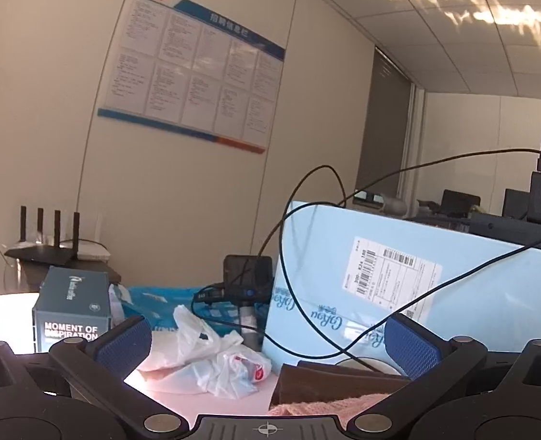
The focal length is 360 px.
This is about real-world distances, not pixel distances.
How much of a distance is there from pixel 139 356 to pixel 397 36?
350.1 cm

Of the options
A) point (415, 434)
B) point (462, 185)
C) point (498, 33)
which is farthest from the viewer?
point (462, 185)

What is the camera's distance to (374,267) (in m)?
0.44

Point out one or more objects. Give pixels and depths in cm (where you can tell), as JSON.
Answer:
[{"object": "pink sweater", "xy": [335, 407]}, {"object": "brown garment", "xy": [315, 382], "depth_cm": 29.7}, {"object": "small teal box", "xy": [72, 308], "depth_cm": 41.7}, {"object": "router", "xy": [45, 250], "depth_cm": 131.4}, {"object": "crumpled plastic bag", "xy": [210, 357], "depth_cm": 48.9}]

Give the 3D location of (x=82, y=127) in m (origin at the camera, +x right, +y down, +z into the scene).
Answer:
(-0.904, -0.451, 1.526)

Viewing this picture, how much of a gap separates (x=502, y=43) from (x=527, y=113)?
48.58 inches

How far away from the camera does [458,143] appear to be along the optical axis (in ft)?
12.19

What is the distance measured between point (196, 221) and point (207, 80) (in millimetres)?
845

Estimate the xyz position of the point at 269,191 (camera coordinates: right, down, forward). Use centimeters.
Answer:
(-0.8, -19.7, 249.9)

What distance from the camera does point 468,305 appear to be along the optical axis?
0.34 meters

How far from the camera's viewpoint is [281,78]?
2395 mm

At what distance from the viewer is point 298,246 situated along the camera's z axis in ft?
1.76

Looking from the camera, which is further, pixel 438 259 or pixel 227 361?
pixel 227 361

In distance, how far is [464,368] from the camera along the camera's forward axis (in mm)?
76

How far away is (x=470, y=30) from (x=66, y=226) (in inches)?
125.29

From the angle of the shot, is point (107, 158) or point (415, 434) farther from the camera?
point (107, 158)

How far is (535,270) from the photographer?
0.949 ft

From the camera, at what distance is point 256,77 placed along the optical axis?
2.24 meters
